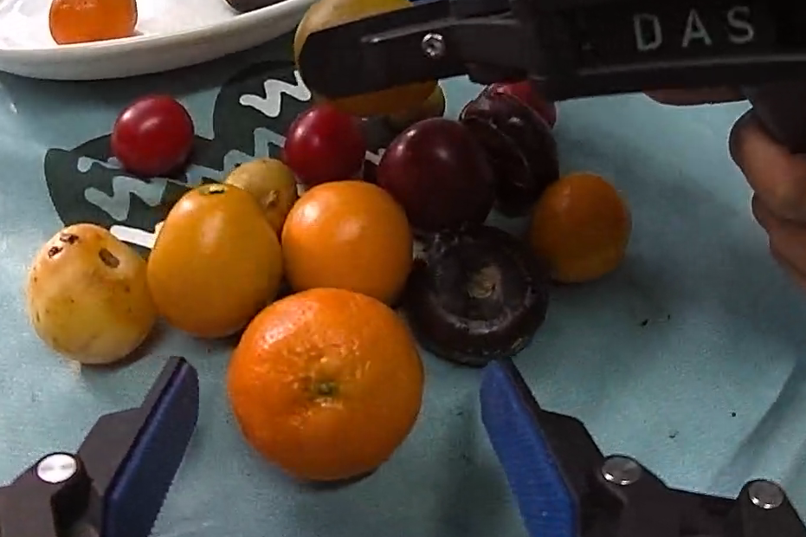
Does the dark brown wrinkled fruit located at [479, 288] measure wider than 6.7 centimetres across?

No.

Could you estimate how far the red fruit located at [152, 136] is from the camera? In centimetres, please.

17.8 centimetres.

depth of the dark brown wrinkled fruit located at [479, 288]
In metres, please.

0.146 metres.

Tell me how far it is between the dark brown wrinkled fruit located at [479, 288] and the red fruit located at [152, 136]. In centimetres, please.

12.1 centimetres.

